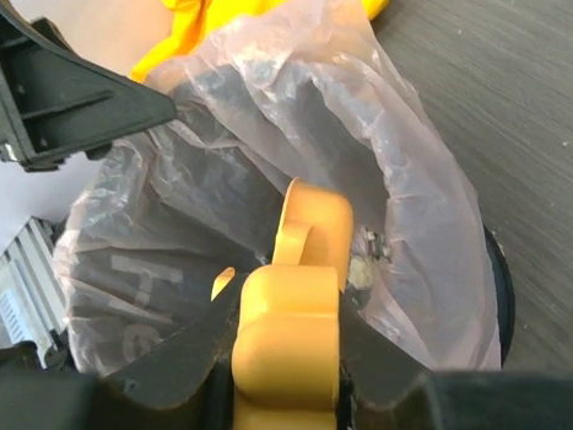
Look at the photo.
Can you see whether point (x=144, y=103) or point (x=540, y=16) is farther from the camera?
Point (x=540, y=16)
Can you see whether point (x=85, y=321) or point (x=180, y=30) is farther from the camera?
Point (x=180, y=30)
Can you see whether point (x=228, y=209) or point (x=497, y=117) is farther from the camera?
Point (x=497, y=117)
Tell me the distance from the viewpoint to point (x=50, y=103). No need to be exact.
290 millimetres
